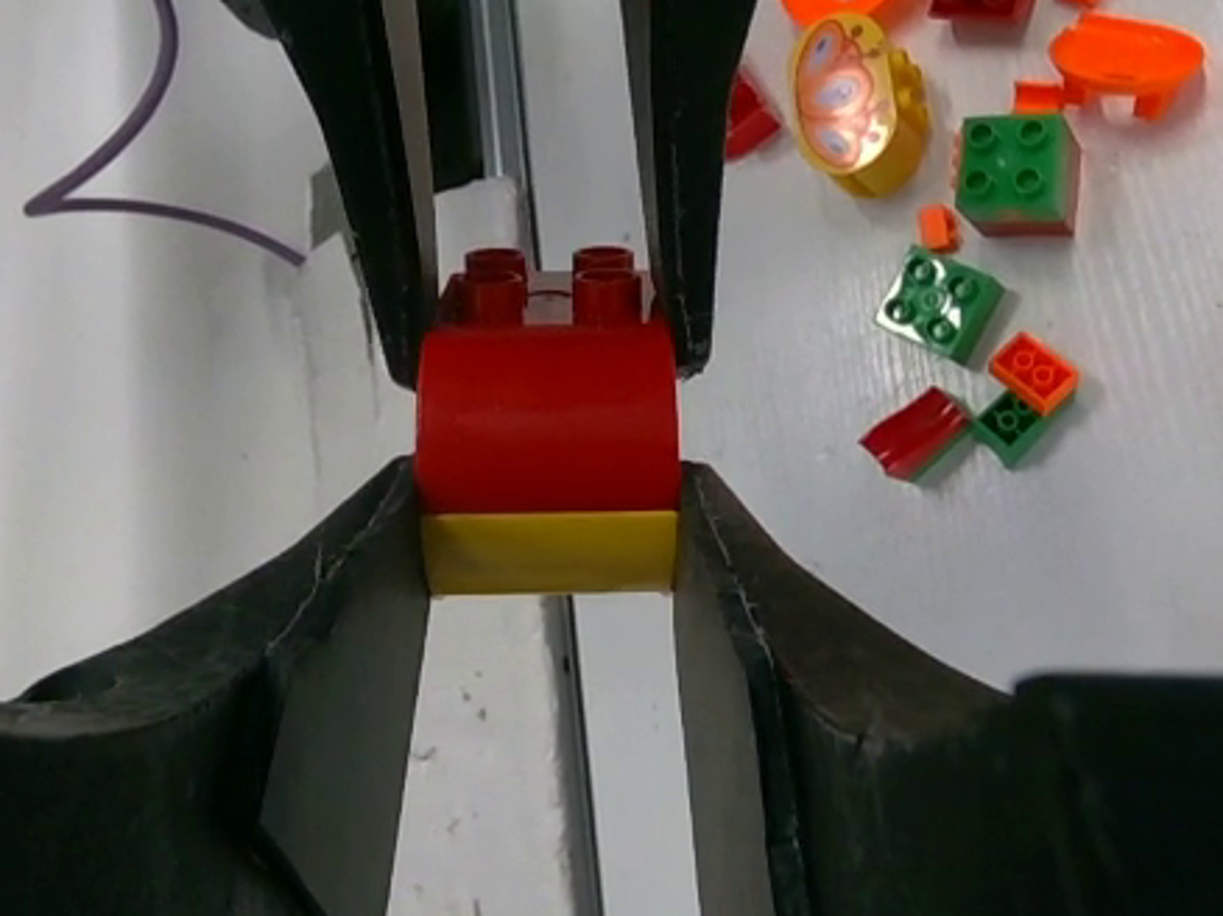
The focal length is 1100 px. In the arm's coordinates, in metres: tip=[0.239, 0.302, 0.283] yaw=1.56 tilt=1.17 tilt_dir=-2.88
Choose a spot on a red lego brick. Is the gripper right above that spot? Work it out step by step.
Red lego brick: pixel (548, 370)
Where the gripper would land: (552, 485)
Offset right in the picture ≈ 0.009 m
Offset up in the picture ≈ 0.013 m
Picture right, in the arm's axes = (cos(yaw), sin(yaw)) = (cos(1.56), sin(1.56)) = (0.011, 1.000)
Picture up, in the arm's axes = (-sin(yaw), cos(yaw)) = (-1.000, 0.011)
Move = offset right × picture right + offset up × picture up = 0.009 × (0.011, 1.000) + 0.013 × (-1.000, 0.011) = (-0.013, 0.009) m
Goal = tip + move = (0.239, 0.302) + (-0.013, 0.009) = (0.226, 0.311) m
Distance to move = √((-0.013)² + 0.009²) = 0.016 m
Lined up (within 0.02 m)? 0.016 < 0.02, so yes
